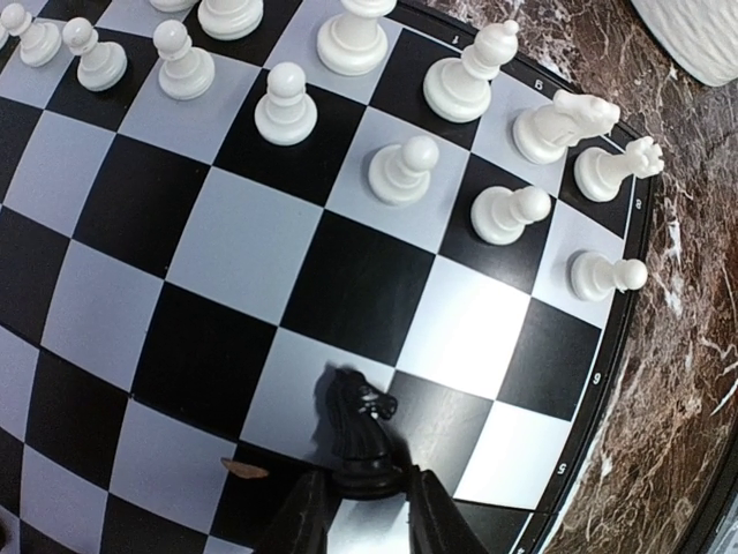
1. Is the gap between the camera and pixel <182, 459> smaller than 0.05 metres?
No
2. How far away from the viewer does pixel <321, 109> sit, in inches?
3.9
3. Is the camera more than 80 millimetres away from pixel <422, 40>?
Yes
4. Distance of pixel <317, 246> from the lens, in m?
0.098
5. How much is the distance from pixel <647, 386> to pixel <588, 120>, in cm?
11.8
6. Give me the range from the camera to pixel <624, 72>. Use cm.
13.7
